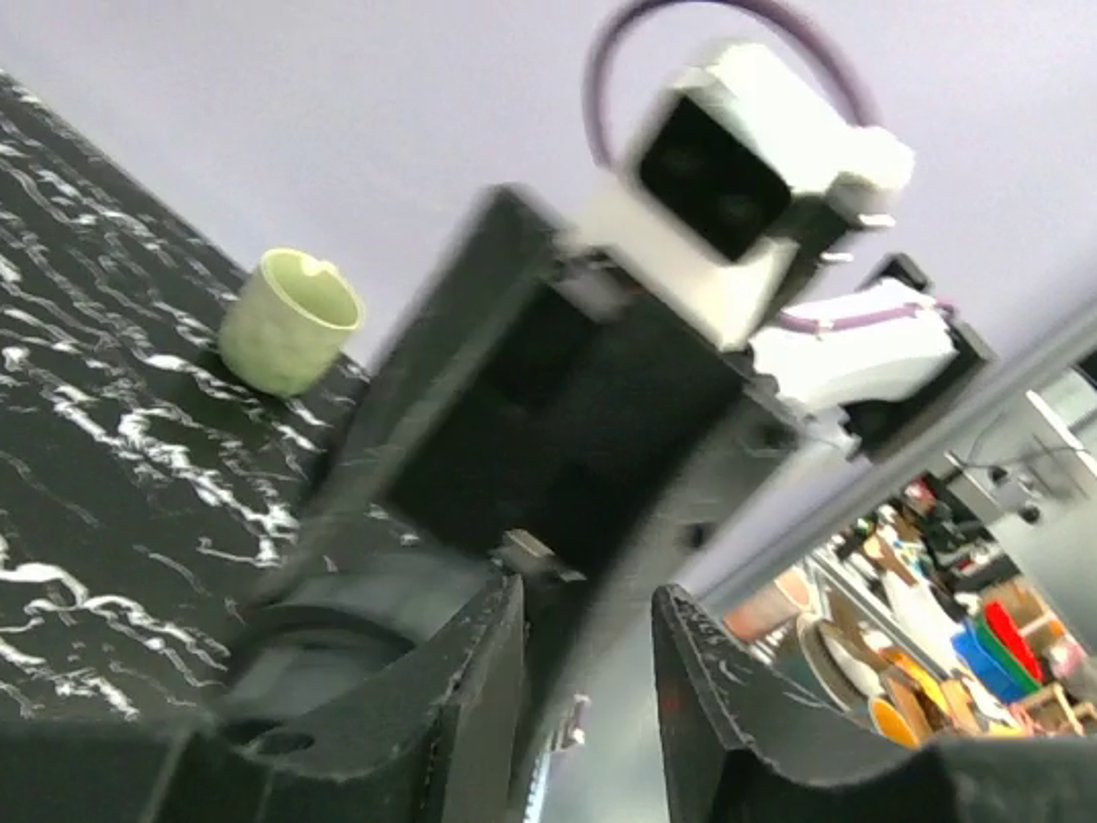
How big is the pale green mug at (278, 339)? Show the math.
Real size: about 12.1 cm
Opposite edges: (250, 383), (329, 264)
Size in pixels = sqrt((329 - 250)^2 + (383 - 264)^2) = 143 px
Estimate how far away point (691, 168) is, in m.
0.201
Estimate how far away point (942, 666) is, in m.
1.407
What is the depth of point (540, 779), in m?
0.587
